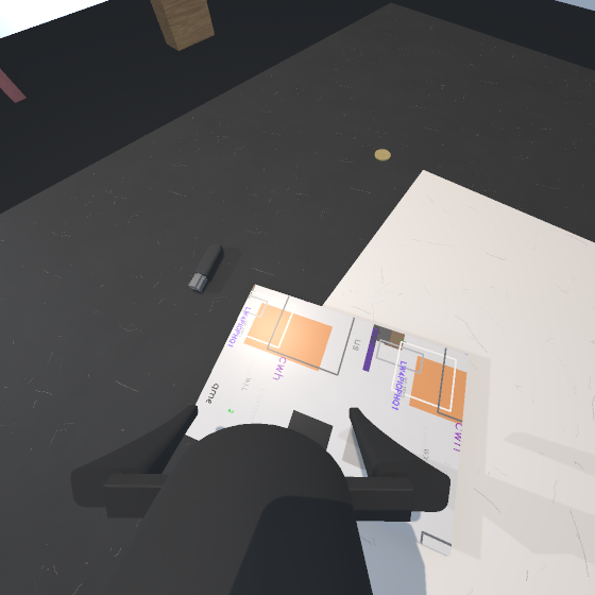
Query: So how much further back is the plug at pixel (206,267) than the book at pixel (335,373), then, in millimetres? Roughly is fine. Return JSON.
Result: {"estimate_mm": 44}
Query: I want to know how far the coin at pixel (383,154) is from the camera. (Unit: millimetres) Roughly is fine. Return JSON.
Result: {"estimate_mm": 323}
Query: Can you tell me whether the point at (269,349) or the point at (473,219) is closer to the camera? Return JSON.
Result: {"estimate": "point at (269,349)"}
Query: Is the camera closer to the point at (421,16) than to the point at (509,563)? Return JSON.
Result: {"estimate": false}
